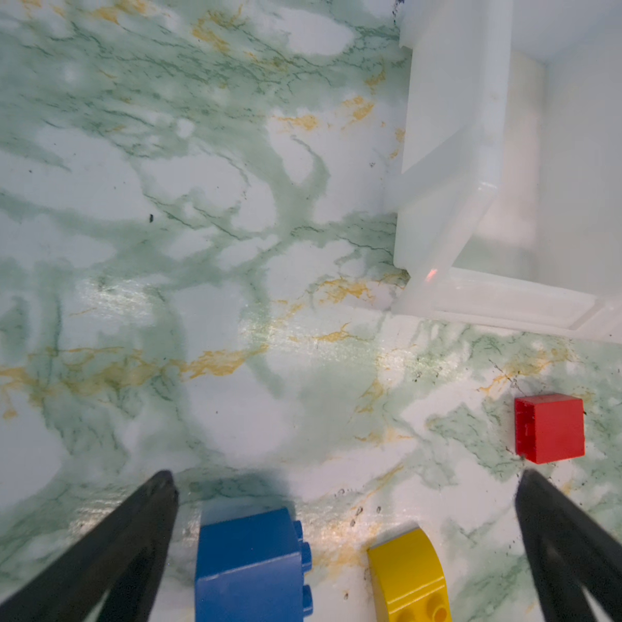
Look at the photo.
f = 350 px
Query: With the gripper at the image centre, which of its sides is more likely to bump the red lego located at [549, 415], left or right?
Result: right
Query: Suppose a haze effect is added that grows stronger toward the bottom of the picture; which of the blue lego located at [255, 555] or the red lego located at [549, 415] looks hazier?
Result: the blue lego
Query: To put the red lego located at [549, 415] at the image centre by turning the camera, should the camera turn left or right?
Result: right
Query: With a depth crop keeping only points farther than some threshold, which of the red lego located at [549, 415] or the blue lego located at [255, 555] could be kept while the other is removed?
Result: the red lego
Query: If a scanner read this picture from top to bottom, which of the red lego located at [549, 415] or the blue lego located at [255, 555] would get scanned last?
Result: the blue lego
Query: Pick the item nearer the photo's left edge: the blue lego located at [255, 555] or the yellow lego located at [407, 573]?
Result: the blue lego
